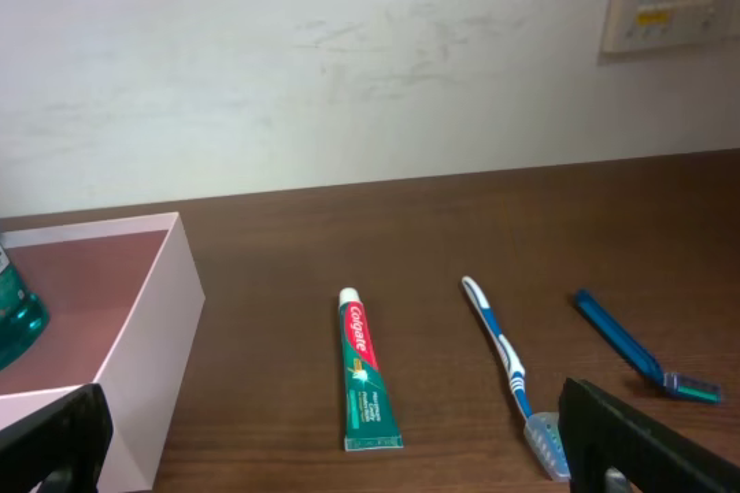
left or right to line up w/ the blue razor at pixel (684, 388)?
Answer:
Should be right.
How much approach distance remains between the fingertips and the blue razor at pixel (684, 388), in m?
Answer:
0.140 m ahead.
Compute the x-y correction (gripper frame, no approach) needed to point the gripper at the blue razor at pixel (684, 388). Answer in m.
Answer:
The gripper should go 0.222 m right and 0.122 m down.
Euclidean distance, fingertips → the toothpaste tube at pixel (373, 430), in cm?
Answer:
Something like 19.4 cm.
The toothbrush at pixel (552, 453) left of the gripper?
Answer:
no
